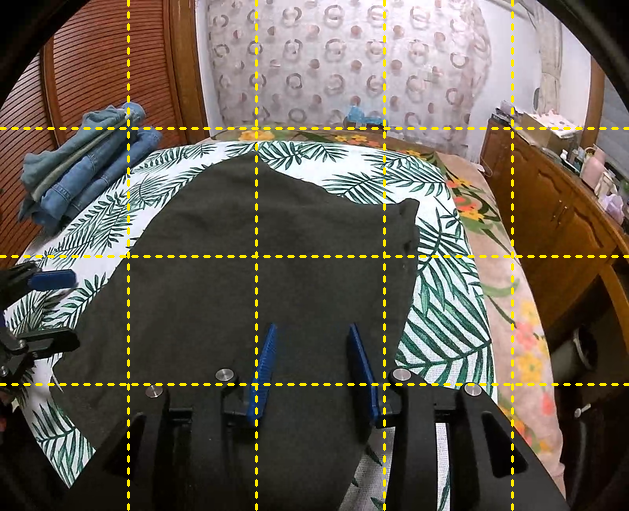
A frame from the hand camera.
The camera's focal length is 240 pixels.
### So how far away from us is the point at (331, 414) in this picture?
9.2 centimetres.

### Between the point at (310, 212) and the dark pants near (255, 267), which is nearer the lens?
The dark pants near (255, 267).

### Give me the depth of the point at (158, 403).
5.8 centimetres.

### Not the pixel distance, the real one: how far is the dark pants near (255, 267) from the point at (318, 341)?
5.9 centimetres.

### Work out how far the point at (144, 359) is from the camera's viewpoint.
10.5 centimetres.

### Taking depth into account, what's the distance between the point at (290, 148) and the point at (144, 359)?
30.1 centimetres.

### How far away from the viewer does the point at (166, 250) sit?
15.8 centimetres.

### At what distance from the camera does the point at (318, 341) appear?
11.7 centimetres.

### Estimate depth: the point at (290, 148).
30.7 centimetres.

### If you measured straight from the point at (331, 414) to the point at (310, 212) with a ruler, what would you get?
13.3 centimetres.

